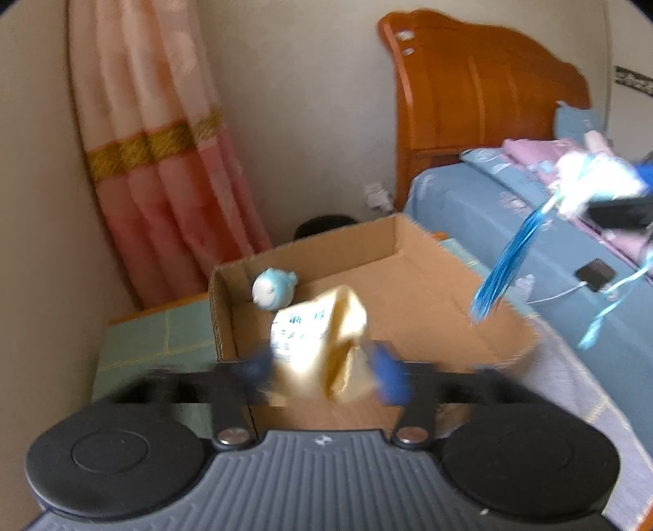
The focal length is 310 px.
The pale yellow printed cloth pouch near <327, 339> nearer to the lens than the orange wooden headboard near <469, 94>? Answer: yes
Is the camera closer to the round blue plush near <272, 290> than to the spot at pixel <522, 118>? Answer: yes
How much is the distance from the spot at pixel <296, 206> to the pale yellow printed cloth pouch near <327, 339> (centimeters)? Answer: about 104.9cm
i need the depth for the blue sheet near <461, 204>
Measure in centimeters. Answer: about 82.1cm
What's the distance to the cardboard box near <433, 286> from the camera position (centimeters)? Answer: about 36.2cm
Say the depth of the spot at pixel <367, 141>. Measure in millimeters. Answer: about 1084mm
